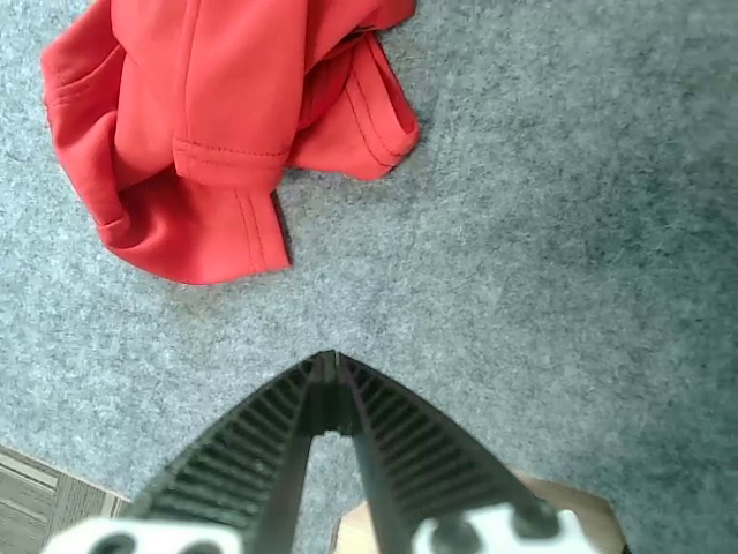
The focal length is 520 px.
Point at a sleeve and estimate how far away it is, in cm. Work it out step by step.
Position in the image: (209, 115)
Edges: (177, 89), (299, 97)
Size in the image = √((299 − 177)² + (97 − 89)²) = 122 px
True size ≈ 4.7 cm
Distance from the camera = focal length × true size ÷ size in the image = 520 × 4.7 ÷ 122 = 20.0 cm
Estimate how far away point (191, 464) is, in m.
0.10
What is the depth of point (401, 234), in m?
0.25
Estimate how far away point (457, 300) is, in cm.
24.2
